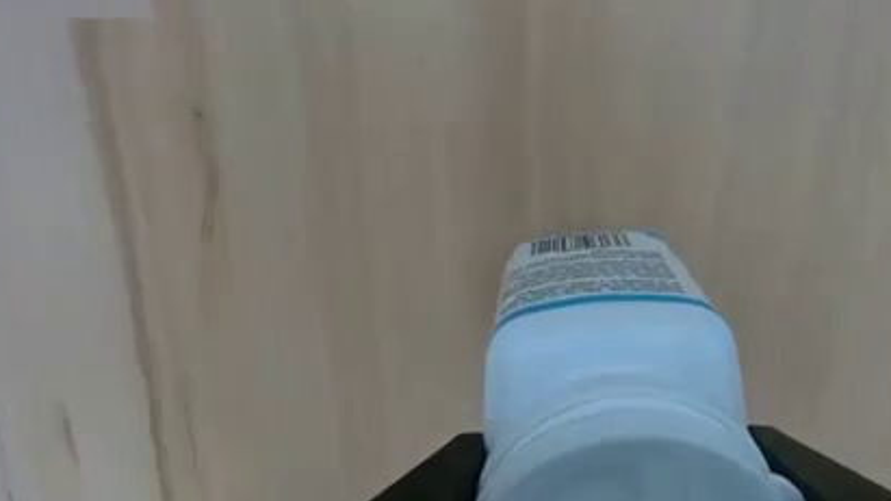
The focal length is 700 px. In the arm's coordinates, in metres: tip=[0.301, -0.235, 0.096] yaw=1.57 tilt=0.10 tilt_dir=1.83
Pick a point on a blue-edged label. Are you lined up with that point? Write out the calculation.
Blue-edged label: at (597, 276)
Spot straight below the gripper: (608, 461)
Error right in the picture: about -0.001 m
Error up in the picture: about 0.027 m
Picture right, in the arm's axes = (cos(yaw), sin(yaw)) = (cos(1.57), sin(1.57)) = (0.001, 1.000)
Picture up, in the arm's axes = (-sin(yaw), cos(yaw)) = (-1.000, 0.001)
Move = error right * picture right + error up * picture up = -0.001 * (0.001, 1.000) + 0.027 * (-1.000, 0.001) = (-0.027, -0.001) m
Goal = tip + move = (0.301, -0.235) + (-0.027, -0.001) = (0.274, -0.236) m
Distance to move = sqrt((-0.027)^2 + (-0.001)^2) = 0.027 m
Lined up (within 0.02 m)? 0.027 >= 0.02, so no
